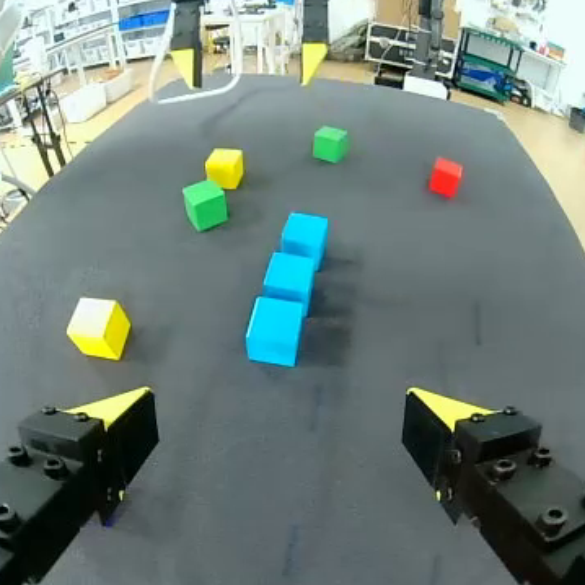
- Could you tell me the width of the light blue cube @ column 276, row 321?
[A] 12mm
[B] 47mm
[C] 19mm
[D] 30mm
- D
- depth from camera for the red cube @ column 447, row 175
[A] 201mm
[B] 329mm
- B
